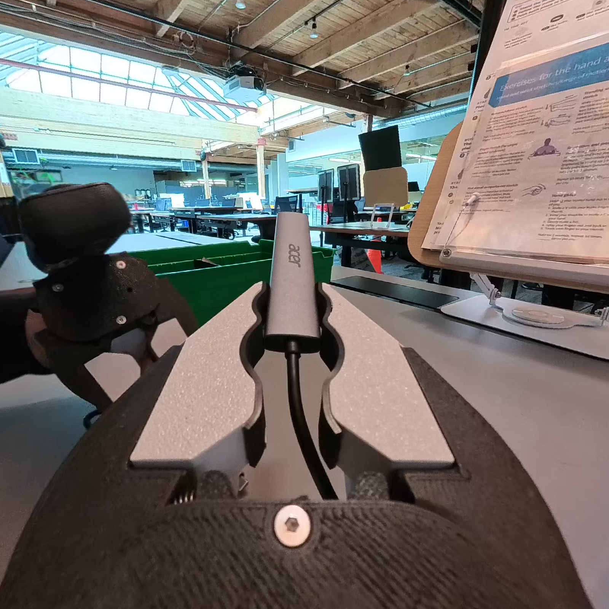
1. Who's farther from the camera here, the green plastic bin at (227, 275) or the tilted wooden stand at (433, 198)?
The tilted wooden stand
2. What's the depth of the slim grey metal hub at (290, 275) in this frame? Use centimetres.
About 13.8 centimetres
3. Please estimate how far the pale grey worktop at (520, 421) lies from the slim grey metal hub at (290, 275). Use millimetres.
About 245 millimetres
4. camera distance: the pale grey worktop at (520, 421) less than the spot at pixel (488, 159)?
Yes
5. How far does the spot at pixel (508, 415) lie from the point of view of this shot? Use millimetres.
About 265 millimetres
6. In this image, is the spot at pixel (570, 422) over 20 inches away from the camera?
No
